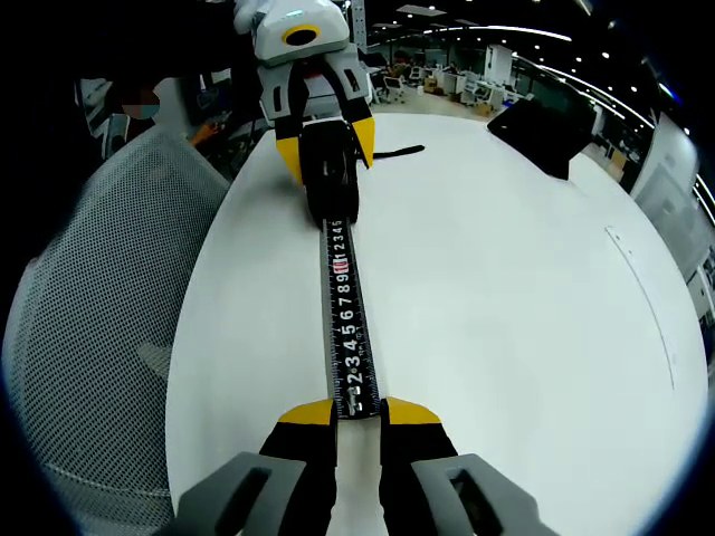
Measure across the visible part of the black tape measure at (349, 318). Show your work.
Real size ≈ 2.2 cm
Endpoints: (329, 321), (364, 316)
Size in the image = √((364 - 329)² + (321 - 316)²) = 35 px
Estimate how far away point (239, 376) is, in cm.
13.7
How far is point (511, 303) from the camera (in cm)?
15.8
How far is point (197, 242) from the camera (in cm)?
25.4
